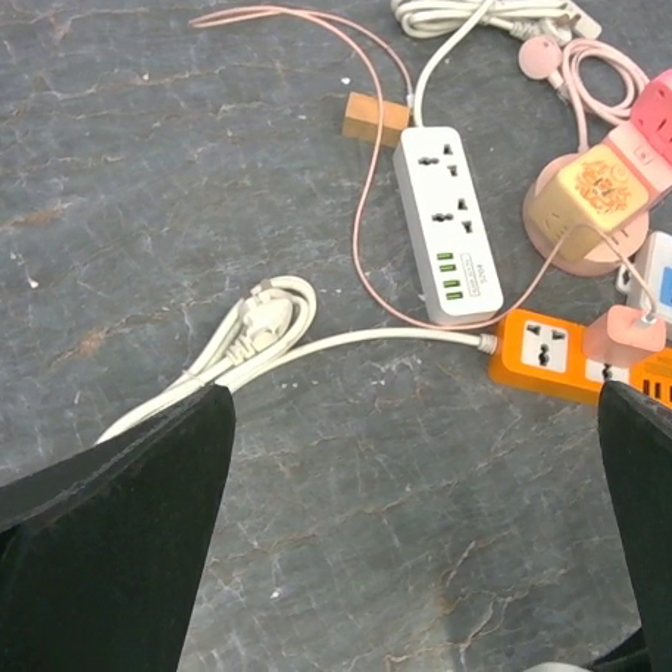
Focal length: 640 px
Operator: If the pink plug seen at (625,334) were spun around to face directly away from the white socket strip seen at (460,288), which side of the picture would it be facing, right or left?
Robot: Right
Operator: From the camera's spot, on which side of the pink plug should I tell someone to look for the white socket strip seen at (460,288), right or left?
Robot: Left
